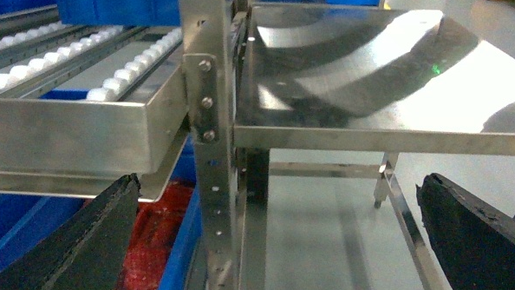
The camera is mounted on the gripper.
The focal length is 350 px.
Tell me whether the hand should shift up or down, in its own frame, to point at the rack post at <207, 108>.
down
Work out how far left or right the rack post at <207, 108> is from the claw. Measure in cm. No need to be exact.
left: 6
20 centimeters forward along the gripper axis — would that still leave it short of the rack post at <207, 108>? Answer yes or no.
Yes.
